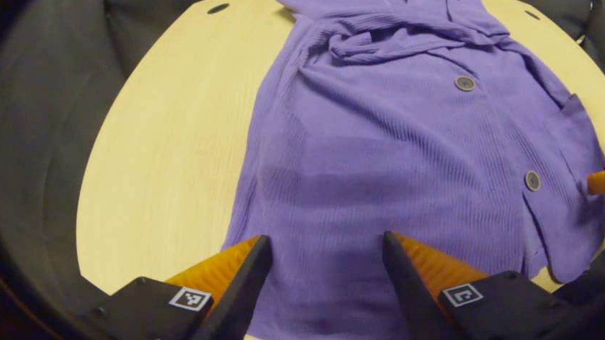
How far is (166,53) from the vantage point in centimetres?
34.3

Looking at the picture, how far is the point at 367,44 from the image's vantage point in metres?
0.21

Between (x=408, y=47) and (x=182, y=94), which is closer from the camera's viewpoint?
(x=408, y=47)

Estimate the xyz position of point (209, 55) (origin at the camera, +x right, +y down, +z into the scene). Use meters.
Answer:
(-0.152, -0.198, 0.298)

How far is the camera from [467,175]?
14.6cm

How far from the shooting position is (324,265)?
14.6 centimetres

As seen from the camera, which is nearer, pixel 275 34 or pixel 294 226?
pixel 294 226

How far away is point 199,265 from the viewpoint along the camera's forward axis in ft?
0.35

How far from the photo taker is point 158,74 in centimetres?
31.1

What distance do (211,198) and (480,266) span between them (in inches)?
9.02

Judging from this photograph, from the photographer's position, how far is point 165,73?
12.03 inches

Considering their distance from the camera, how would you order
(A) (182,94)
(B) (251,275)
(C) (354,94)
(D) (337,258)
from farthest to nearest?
1. (A) (182,94)
2. (C) (354,94)
3. (D) (337,258)
4. (B) (251,275)

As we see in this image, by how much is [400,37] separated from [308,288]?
293 millimetres

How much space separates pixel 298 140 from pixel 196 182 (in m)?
0.11

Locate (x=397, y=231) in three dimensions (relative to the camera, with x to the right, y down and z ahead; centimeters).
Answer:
(6.5, 5.1, 14.8)

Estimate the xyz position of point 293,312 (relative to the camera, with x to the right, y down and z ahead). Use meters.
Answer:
(-0.009, 0.115, 0.134)

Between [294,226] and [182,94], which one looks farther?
[182,94]

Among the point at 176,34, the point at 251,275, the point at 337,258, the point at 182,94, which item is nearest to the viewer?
the point at 251,275

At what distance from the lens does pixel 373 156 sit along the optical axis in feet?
0.56

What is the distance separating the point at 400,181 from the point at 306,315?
13.1cm

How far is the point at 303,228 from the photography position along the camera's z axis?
0.522 ft

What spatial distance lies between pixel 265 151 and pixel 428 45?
0.23 m

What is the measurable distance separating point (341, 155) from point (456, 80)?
0.15m
